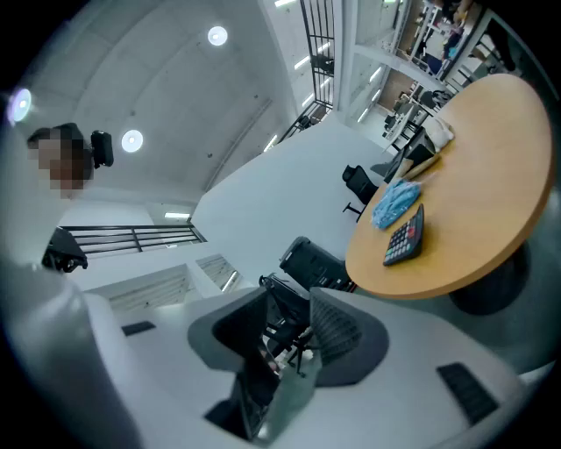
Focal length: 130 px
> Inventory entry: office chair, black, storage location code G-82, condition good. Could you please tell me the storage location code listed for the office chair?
The storage location code listed for the office chair is G-82.
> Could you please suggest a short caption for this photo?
Fisheye view of an office-like space
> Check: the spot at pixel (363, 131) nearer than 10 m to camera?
yes
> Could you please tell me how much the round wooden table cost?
I'm sorry, but I can't tell the table's price from a photo.
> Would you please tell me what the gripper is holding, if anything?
The gripper doesn't appear to be holding anything, as there is nothing visible between its open jaws.
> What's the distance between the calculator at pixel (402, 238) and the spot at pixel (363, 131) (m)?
5.78 m
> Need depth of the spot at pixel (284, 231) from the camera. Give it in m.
2.35 m
